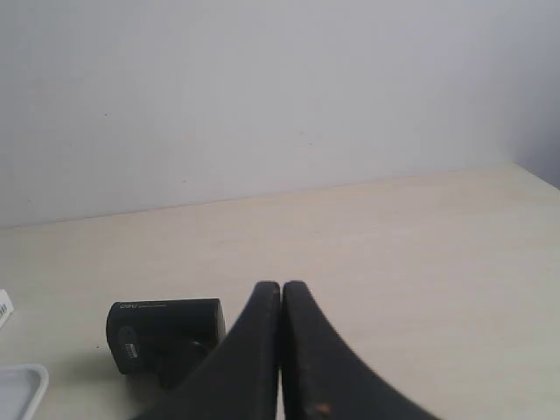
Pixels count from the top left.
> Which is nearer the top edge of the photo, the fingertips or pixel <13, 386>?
the fingertips
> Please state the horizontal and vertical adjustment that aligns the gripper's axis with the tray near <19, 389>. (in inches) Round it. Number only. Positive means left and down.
(9, 9)
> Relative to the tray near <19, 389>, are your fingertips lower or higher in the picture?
higher
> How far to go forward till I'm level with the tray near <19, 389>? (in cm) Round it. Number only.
20
